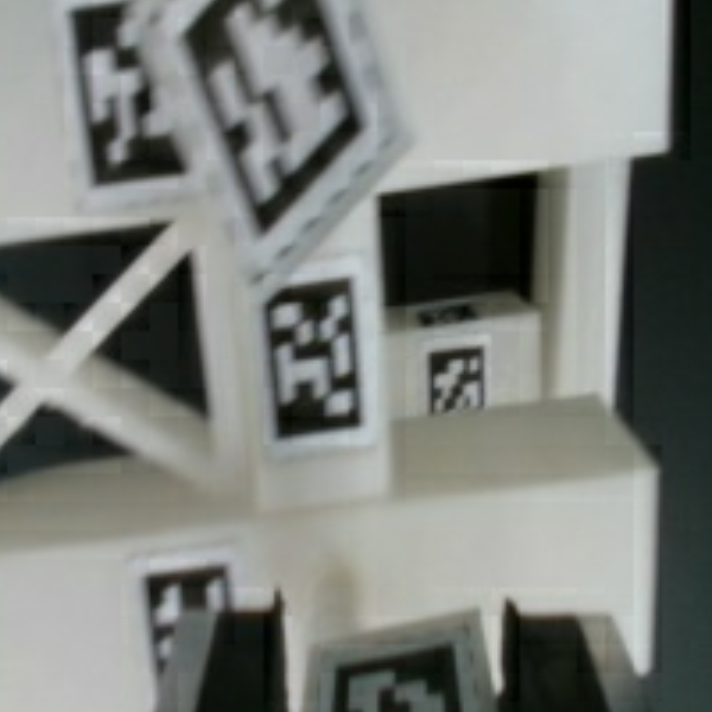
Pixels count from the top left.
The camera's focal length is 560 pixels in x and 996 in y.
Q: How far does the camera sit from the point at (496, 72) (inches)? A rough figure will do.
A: 5 in
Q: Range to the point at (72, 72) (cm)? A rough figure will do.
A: 12 cm
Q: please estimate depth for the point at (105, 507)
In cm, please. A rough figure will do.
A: 14 cm
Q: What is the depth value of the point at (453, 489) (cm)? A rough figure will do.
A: 13 cm
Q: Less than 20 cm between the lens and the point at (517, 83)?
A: Yes
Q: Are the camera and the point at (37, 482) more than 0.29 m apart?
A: No
